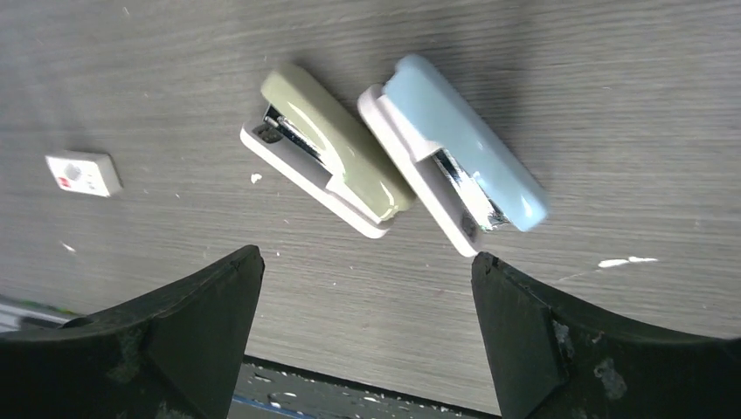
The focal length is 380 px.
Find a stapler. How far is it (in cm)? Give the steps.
Location: (480, 192)
Opposite edges: (389, 81), (503, 223)
Span in pixels = √((503 - 389)² + (223 - 81)²) = 182 px
Physical span ≈ 9.1 cm
Distance = focal length · physical span / span in pixels = 380 · 9.1 / 182 = 19.0 cm
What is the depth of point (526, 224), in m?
0.18
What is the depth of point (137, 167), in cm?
30.2
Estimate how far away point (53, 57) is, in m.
0.28
